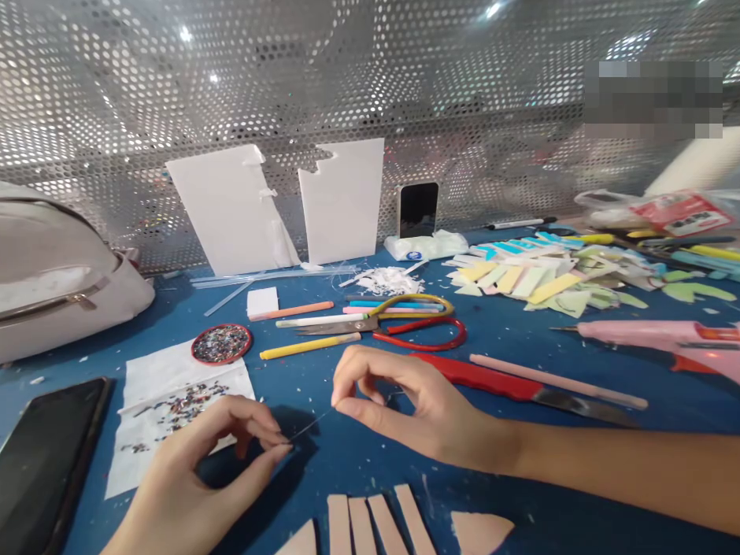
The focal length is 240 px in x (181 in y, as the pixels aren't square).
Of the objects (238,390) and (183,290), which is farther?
(183,290)

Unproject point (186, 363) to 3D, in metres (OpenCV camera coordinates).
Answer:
(-0.215, 0.137, 0.249)

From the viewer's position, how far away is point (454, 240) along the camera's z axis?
500 millimetres

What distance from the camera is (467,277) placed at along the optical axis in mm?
423

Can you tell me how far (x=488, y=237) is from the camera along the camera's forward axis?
0.581 meters

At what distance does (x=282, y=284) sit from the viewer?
15.47 inches

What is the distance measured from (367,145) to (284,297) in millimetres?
337

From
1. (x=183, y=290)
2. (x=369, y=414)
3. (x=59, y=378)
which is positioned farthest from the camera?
(x=183, y=290)

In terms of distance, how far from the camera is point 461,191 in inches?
22.94

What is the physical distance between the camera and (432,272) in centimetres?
45.7

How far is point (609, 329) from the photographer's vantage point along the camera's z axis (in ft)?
1.030

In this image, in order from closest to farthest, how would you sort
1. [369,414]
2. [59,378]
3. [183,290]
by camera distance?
[369,414], [59,378], [183,290]

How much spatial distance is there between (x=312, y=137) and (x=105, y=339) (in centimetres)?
54.3

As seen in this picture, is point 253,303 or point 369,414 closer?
point 369,414

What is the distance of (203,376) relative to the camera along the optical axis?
0.239 metres

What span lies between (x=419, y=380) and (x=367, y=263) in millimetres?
318

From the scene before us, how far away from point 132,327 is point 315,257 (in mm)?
329

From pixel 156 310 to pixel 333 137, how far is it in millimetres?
501

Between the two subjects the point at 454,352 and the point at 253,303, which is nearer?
the point at 454,352

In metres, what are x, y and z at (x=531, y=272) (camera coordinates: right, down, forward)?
(0.204, -0.010, 0.394)

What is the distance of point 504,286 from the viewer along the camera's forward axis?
1.297 feet

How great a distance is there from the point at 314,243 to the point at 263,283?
0.431 feet

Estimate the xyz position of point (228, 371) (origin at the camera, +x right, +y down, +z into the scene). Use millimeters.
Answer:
(-158, 142, 249)
